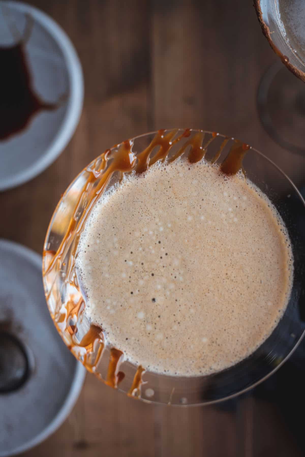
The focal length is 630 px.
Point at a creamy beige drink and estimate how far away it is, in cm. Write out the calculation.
Location: (185, 269)
Opposite edges: (92, 210), (275, 325)
Span in pixels = sqrt((275 - 92)^2 + (325 - 210)^2) = 216 px
Actual span: about 8.1 cm
Distance from the camera = focal length * actual span / span in pixels = 630 * 8.1 / 216 = 23.6 cm
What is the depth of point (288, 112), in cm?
30.2
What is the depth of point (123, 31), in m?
0.291
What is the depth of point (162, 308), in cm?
23.6
